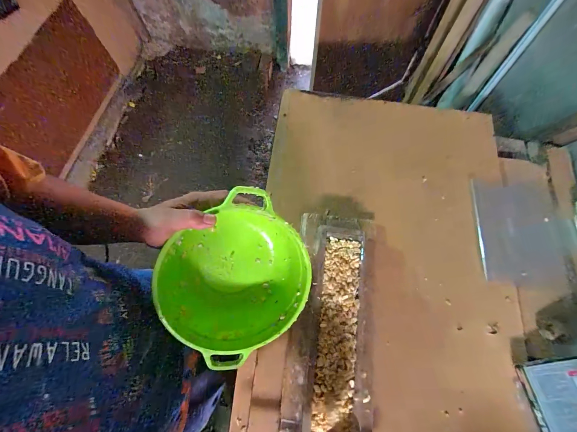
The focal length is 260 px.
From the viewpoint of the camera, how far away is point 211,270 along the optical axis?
43.6cm

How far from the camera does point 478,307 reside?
1.689ft

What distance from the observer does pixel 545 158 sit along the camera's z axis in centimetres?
64.1

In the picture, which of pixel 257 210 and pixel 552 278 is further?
pixel 552 278

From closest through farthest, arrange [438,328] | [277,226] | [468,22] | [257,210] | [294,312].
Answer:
[257,210]
[294,312]
[277,226]
[438,328]
[468,22]

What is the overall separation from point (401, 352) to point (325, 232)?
0.263 meters

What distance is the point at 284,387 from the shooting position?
45.0cm

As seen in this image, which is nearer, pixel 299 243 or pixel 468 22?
pixel 299 243

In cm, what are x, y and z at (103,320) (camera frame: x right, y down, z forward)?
(-20.2, 11.5, 28.8)

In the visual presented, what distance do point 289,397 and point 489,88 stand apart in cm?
118.0

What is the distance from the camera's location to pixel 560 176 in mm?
625

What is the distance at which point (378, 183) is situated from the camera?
604mm

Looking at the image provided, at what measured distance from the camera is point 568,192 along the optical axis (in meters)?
0.619

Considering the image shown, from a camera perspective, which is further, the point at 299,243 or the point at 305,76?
the point at 305,76

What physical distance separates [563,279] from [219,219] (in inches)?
27.62

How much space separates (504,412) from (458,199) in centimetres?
40.1

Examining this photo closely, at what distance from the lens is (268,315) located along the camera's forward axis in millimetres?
421

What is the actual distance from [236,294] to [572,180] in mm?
809

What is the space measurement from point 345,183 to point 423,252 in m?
0.223

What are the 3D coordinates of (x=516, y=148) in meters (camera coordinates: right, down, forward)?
(0.587, -0.175, 0.675)

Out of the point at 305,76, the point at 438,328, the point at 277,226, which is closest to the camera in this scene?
the point at 277,226

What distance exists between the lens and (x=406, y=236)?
0.579 meters

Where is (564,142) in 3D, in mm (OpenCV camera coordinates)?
(670, -178, 637)
